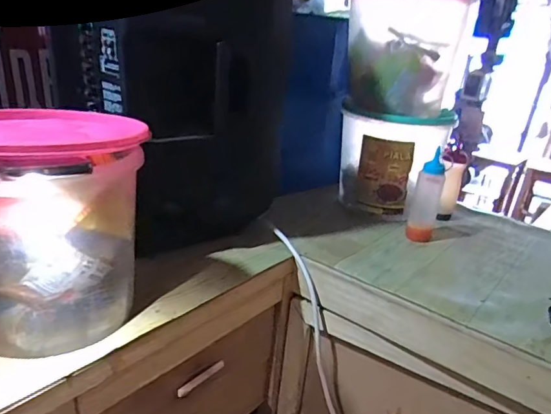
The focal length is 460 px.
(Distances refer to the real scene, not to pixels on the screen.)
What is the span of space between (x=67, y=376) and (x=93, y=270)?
0.13 meters

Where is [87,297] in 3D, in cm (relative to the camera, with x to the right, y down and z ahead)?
(-22.7, 11.1, 55.6)

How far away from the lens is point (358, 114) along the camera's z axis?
1.02 metres

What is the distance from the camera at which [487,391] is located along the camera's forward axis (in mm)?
682

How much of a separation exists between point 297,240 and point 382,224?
21.9 centimetres

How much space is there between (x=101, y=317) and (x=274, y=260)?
342 millimetres

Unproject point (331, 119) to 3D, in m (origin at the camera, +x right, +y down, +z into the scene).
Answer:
(0.144, -0.215, 1.185)

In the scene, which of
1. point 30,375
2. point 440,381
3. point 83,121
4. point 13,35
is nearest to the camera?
point 30,375

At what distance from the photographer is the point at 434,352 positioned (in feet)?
2.38

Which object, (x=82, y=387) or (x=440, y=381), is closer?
(x=82, y=387)

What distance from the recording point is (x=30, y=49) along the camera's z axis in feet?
3.59

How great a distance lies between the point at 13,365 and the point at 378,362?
57.9cm

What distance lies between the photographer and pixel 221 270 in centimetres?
79.3

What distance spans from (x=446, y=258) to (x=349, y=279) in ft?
0.73

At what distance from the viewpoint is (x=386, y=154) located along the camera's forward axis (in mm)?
1003

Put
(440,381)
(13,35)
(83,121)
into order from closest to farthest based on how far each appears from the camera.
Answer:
(83,121) < (440,381) < (13,35)

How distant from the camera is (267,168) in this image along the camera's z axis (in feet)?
2.91

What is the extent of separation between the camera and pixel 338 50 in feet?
3.62

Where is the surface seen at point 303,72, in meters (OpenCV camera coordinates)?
(0.072, -0.324, 1.164)

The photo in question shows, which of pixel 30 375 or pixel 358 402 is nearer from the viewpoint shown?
pixel 30 375

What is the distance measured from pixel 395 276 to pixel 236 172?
344 millimetres

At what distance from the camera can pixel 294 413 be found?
967 millimetres
